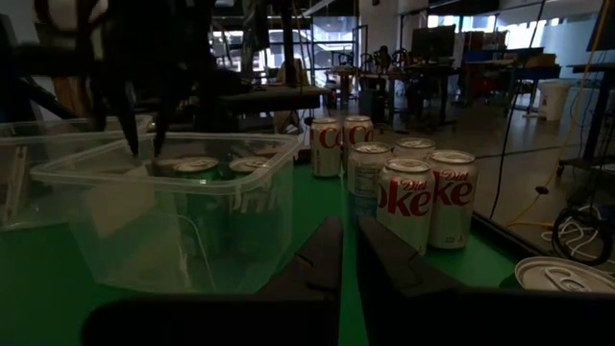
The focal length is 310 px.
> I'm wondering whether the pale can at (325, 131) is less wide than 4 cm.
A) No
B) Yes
A) No
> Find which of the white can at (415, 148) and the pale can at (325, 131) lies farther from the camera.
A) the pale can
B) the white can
A) the pale can
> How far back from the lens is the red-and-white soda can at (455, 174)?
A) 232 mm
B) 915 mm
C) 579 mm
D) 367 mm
D) 367 mm
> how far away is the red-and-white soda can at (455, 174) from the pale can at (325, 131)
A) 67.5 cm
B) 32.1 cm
B) 32.1 cm
